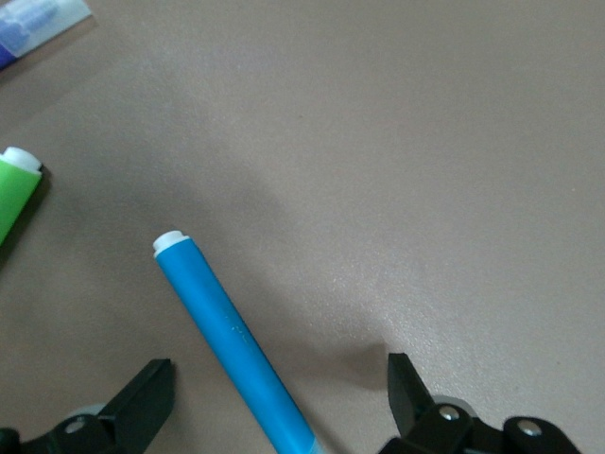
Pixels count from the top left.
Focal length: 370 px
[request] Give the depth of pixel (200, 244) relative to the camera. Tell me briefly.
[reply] From the viewpoint of this photo, pixel (200, 244) is 14.4 centimeters away.
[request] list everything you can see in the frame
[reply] A blue marker-like stick, part of a green one, a clear-and-blue piece at the top left, and two black gripper fingers.
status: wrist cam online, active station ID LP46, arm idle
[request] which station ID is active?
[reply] LP46
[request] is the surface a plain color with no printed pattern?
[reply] Yes, it's plain.
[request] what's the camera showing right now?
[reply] A plain greyish-brown surface with a few colorful marker-like items on the left and middle, and black gripper fingers along the bottom edge.
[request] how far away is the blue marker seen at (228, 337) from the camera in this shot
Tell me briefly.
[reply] The camera sees the blue marker seen at (228, 337) at a depth of 13.3 centimeters.
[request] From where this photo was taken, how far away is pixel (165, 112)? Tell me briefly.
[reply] From the lens, pixel (165, 112) is about 14.6 centimeters away.
